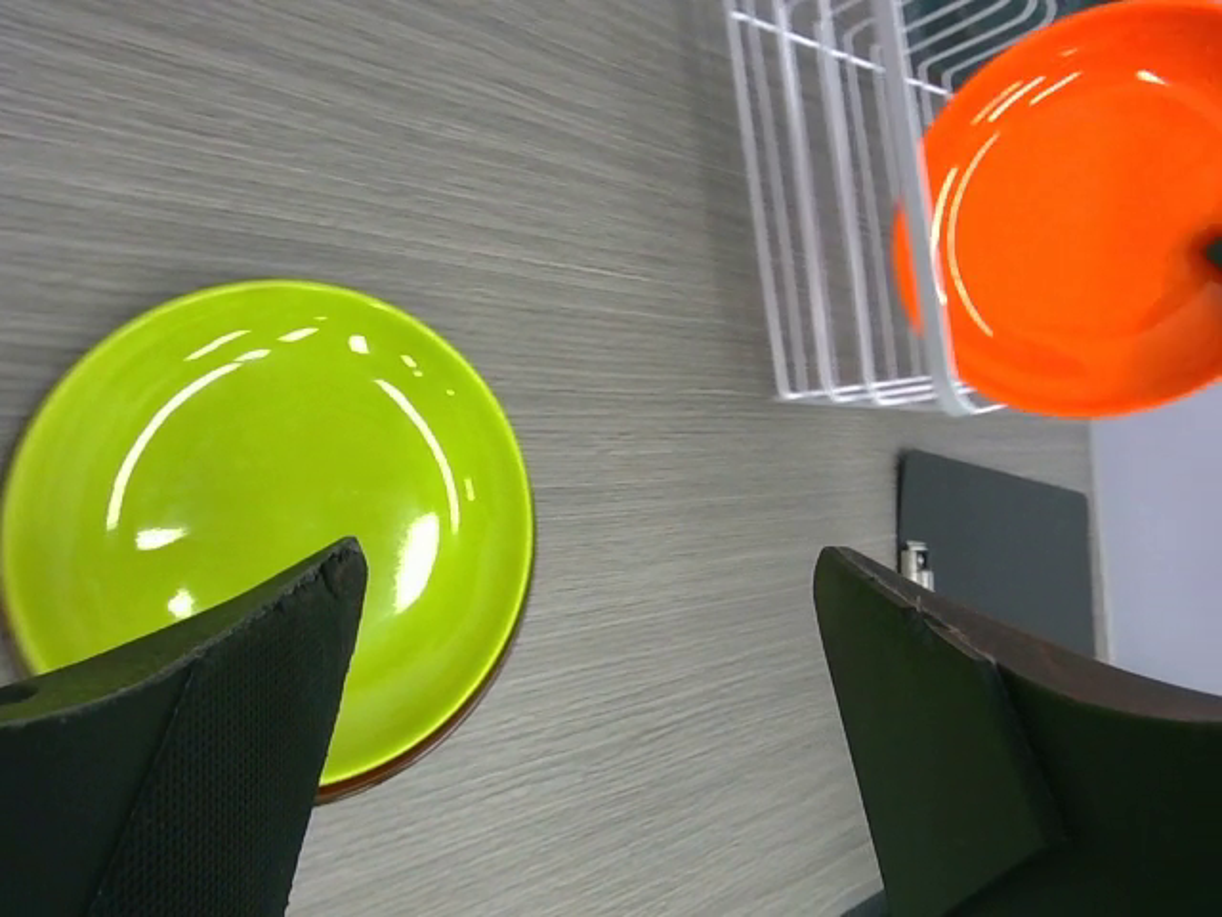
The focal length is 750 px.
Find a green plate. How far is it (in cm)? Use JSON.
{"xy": [260, 421], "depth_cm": 23.1}
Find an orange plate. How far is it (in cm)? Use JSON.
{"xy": [1075, 157], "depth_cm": 27.6}
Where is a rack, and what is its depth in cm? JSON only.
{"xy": [842, 85], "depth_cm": 46.5}
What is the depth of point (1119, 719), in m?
0.063
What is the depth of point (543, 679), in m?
0.298
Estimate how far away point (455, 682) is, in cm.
25.1
